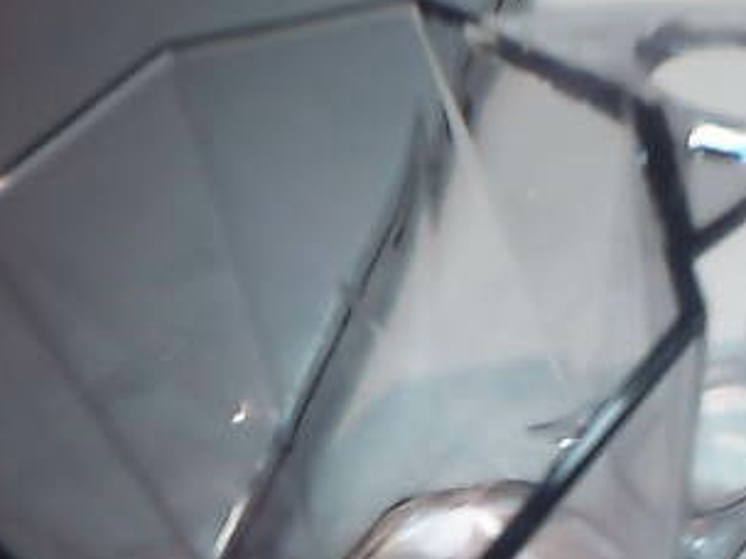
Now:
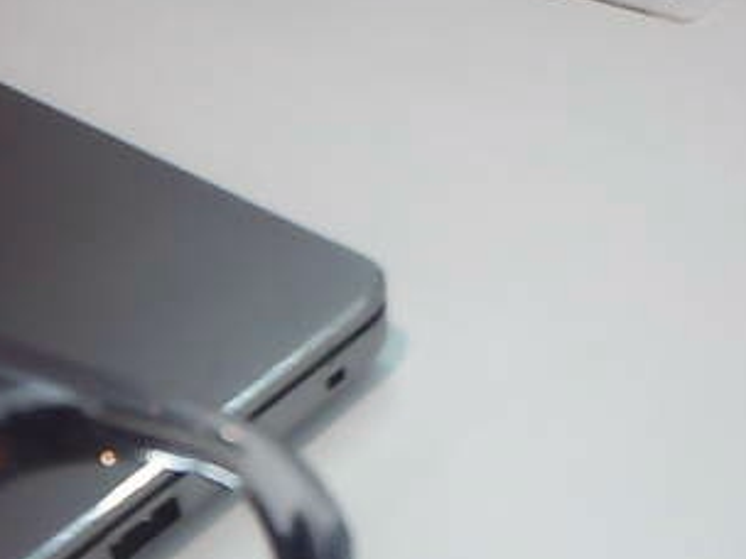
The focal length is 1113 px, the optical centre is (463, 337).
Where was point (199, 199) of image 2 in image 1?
out of view
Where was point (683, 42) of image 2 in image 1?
out of view
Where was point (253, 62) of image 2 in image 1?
out of view
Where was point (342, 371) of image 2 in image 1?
out of view
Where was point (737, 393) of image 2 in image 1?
out of view
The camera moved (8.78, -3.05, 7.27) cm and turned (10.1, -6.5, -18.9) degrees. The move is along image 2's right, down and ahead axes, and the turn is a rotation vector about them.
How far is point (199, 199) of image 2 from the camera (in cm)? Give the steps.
Match in image 1: out of view, so can't triangulate
Depth by eye ≈ 23.5 cm
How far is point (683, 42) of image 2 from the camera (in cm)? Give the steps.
Match in image 1: out of view, so can't triangulate
Depth by eye ≈ 31.9 cm
